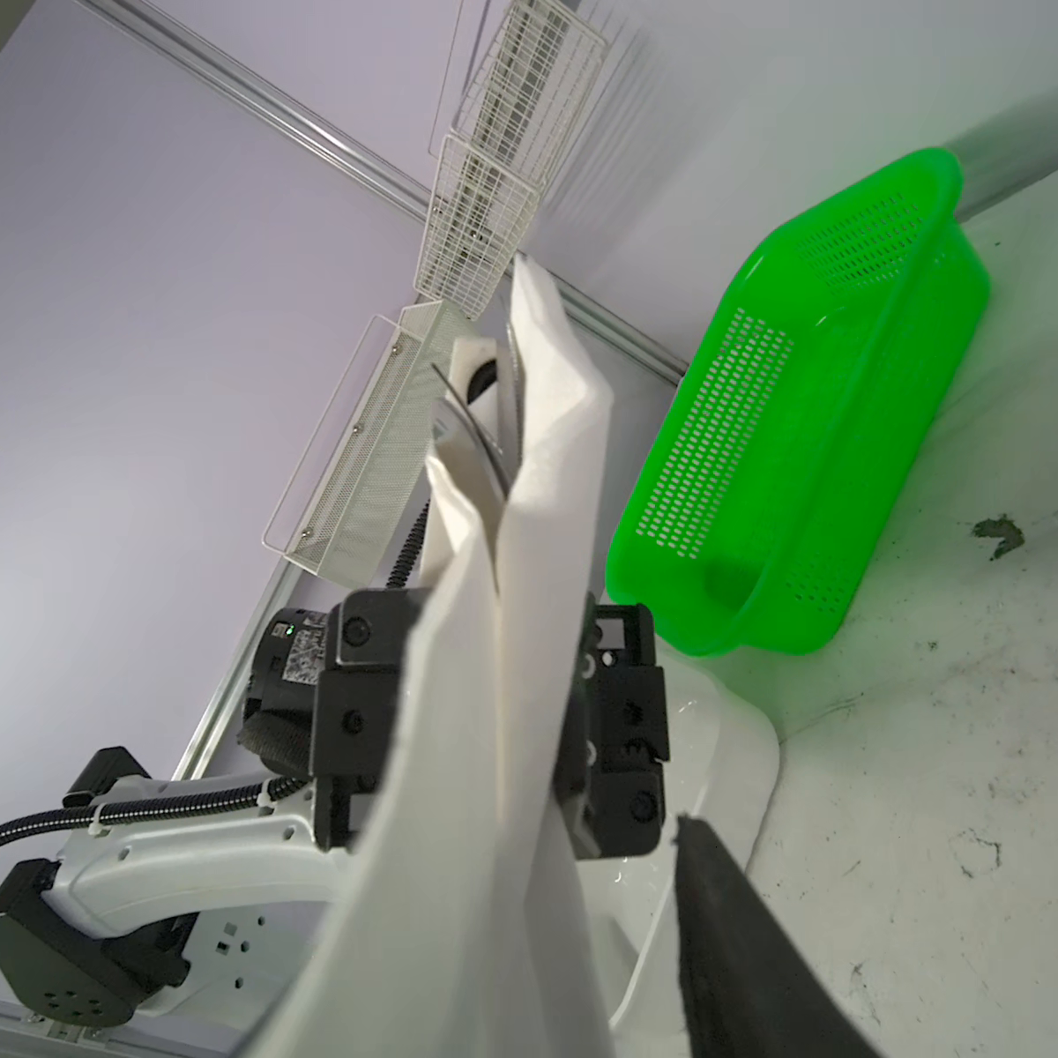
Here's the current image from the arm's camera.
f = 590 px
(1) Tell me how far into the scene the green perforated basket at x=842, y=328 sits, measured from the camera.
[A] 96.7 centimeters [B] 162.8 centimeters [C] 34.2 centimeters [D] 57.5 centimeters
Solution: [D] 57.5 centimeters
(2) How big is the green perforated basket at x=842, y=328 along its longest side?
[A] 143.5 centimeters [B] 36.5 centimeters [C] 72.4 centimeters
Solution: [B] 36.5 centimeters
